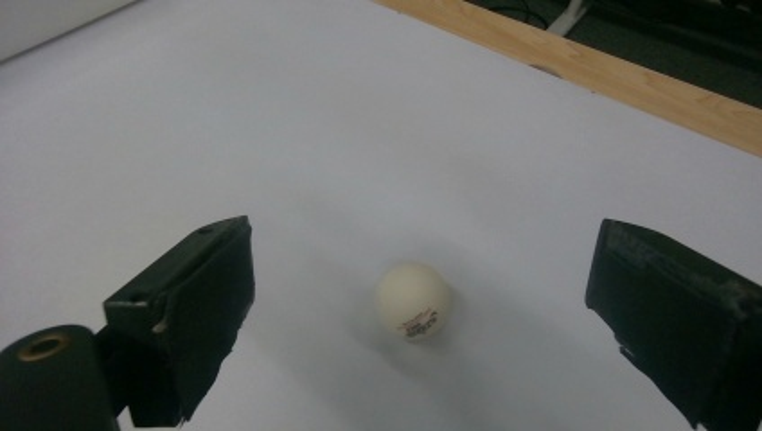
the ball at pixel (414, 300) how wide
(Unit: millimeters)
Approx. 38 millimeters

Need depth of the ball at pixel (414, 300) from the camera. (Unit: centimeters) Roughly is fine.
Approx. 19 centimeters

